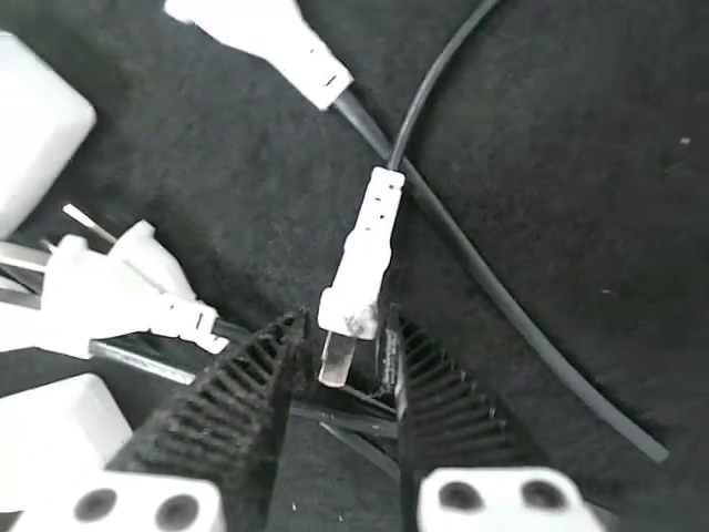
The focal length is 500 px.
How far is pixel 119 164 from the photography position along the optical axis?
0.131 m

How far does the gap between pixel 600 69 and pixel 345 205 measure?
0.217 feet

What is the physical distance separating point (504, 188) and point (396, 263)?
0.108ft

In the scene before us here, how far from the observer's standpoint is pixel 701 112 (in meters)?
0.114

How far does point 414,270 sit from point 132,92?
0.084 m

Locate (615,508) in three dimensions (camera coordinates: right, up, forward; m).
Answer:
(0.081, -0.076, 0.152)

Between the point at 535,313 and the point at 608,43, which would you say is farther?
the point at 535,313

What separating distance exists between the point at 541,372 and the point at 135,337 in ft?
0.377

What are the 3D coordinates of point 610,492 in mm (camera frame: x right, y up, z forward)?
(78, -70, 151)

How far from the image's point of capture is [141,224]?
0.437 ft

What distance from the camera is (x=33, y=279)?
141 mm

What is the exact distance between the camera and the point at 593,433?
0.144 meters

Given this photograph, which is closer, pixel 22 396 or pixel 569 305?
pixel 569 305

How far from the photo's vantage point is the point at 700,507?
149mm

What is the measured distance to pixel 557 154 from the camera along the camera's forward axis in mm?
120

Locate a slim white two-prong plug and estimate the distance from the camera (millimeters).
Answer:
(363, 248), 115 millimeters

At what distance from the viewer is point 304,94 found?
12.0 centimetres

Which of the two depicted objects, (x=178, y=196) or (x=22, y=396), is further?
(x=22, y=396)
